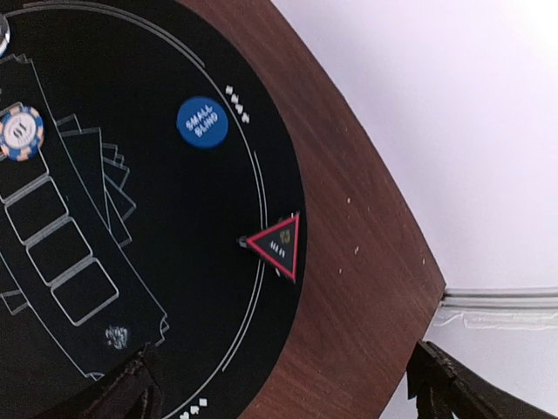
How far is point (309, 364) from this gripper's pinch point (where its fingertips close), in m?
0.220

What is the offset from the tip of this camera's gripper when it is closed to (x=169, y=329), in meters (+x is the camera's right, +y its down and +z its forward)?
(-0.092, 0.043, 0.118)

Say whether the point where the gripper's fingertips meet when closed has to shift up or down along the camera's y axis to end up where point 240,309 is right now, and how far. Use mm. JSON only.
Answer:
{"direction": "down", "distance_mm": 35}

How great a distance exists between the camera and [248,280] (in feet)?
0.839

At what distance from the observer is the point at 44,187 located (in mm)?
171

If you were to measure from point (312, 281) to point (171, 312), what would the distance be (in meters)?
0.146

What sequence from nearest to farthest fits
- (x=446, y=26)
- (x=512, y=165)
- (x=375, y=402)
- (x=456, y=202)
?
(x=446, y=26)
(x=512, y=165)
(x=375, y=402)
(x=456, y=202)

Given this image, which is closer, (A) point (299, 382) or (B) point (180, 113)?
(B) point (180, 113)

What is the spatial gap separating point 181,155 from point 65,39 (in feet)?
0.522

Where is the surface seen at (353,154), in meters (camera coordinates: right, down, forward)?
(0.088, -0.065, 0.361)

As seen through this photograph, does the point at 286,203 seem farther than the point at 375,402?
No

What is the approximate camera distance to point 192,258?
0.757 ft

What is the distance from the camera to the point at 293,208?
29.3cm

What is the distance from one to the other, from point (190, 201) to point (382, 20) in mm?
282

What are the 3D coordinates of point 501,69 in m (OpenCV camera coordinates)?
(0.229, -0.144, 0.228)

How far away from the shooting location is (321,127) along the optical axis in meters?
0.335

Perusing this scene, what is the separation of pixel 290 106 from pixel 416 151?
180 millimetres

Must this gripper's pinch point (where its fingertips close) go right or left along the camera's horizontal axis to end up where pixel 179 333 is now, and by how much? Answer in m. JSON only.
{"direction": "left", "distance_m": 0.086}

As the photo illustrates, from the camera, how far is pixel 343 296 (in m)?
0.319

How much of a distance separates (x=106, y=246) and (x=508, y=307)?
1.862ft

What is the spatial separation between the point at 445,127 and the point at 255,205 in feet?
0.813

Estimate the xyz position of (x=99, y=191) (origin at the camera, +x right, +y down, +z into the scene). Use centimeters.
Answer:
(-14.0, -1.2, 19.6)

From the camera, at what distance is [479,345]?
1.263 ft

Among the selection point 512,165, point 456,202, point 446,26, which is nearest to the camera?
point 446,26

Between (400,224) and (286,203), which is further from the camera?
(400,224)

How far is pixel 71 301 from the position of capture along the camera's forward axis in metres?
0.171

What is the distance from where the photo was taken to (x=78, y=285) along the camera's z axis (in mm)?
176
